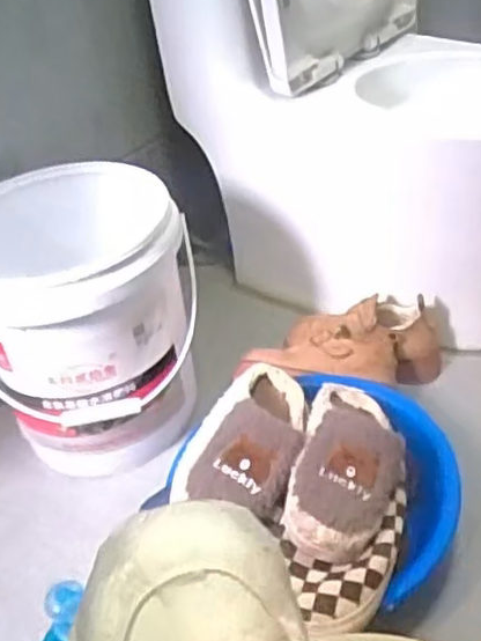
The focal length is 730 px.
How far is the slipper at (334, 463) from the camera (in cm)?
81.6
